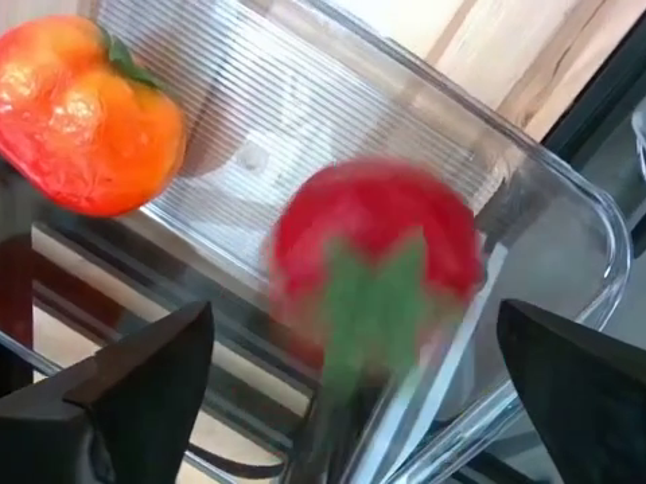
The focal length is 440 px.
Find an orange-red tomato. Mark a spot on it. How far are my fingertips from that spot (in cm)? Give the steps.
Where the fingertips would meet: at (356, 322), depth ~ 11.0 cm
Orange-red tomato: at (81, 114), depth ~ 15.7 cm
Forward = object depth - fingertip depth = 15.7 - 11.0 = 4.7 cm
Right of the fingertips ~ -9.5 cm
Down from the fingertips ~ -6.7 cm
Distance = sqrt(forward**2 + right**2 + down**2) = sqrt(4.7**2 + (-9.5)**2 + (-6.7)**2) = 12.5 cm
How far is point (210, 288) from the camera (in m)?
0.26
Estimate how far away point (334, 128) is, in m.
0.21
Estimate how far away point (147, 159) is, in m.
0.18
